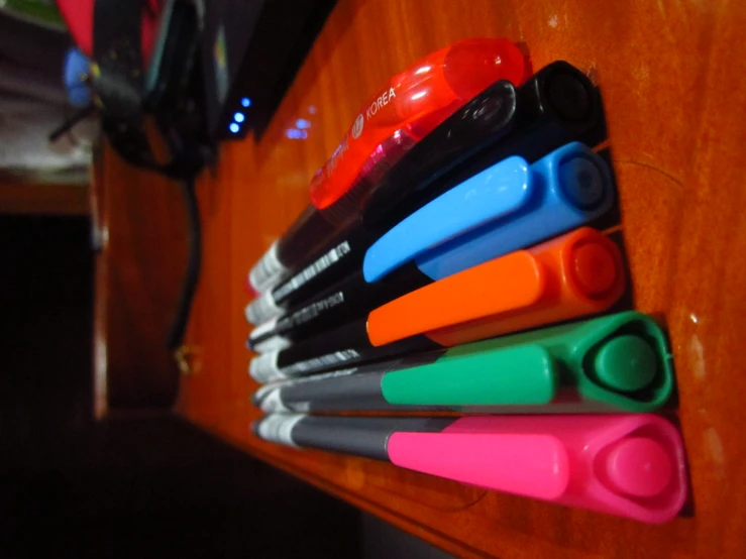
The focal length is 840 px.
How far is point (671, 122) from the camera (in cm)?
13.2
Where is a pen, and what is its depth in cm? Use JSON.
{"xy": [518, 453], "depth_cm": 13.7}
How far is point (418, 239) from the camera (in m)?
0.16
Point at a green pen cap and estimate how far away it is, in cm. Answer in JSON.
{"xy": [548, 369], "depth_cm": 12.6}
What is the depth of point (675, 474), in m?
0.13
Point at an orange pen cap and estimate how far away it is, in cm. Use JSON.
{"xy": [509, 294], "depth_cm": 13.5}
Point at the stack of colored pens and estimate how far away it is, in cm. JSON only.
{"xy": [468, 294], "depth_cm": 14.4}
